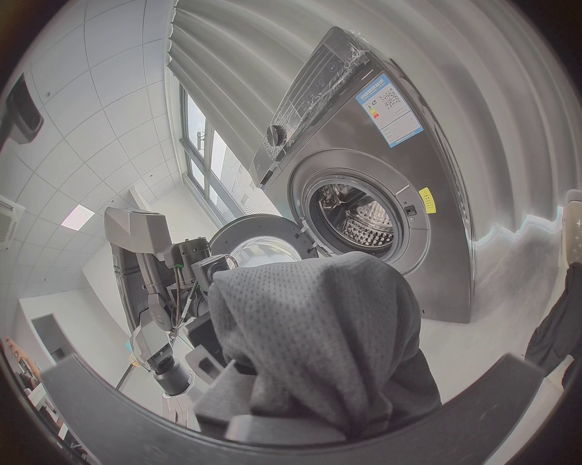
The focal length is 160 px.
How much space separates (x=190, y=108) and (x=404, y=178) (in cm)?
281.1

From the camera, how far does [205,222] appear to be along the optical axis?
3.770 metres

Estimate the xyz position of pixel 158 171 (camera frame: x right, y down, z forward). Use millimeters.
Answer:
(-2801, -1288, 2568)

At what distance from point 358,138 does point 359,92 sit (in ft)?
0.281

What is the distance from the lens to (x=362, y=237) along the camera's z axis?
0.590 m

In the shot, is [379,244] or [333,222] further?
[333,222]

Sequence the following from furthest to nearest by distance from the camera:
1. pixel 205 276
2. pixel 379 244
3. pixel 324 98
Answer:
pixel 379 244 > pixel 324 98 > pixel 205 276

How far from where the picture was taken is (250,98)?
2.626 ft

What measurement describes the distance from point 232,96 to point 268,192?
0.890m

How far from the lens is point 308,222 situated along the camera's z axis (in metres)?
0.589

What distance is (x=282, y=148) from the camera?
0.402 m

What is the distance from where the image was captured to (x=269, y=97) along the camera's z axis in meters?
0.737

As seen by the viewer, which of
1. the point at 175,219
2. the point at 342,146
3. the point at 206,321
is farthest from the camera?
the point at 175,219

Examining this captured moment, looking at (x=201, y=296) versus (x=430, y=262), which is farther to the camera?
(x=430, y=262)

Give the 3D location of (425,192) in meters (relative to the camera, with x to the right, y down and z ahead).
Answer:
(0.248, -0.073, 0.233)

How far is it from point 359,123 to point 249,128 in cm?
100.6

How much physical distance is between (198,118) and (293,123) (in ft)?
7.845

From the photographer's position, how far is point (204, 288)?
0.140 m

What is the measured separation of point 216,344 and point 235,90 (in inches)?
51.63

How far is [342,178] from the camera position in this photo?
35.7cm

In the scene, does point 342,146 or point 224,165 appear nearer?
point 342,146

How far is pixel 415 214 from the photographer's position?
0.278 m

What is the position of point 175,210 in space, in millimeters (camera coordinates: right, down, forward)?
(-2934, -541, 3413)
